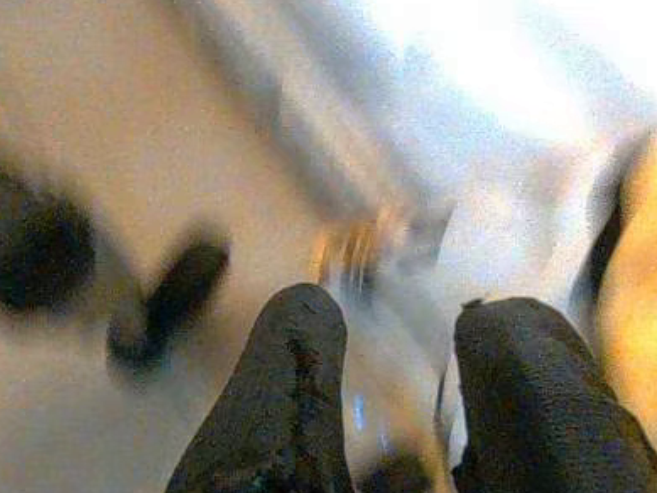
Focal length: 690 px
How far does the camera sit from pixel x=335, y=380? Use inches.
Answer: 3.3 in
Who is nearer to the camera, pixel x=649, y=335 or pixel x=490, y=460?
Answer: pixel x=490, y=460
Is pixel x=593, y=402 further back in the scene than pixel x=328, y=313? Return a boolean.
Answer: false
How far away does pixel x=564, y=338 sit from the point where this was shot? Use inches.
Answer: 3.3 in
From this vantage point, how far off is pixel x=284, y=407? Use inches.
Answer: 2.8 in
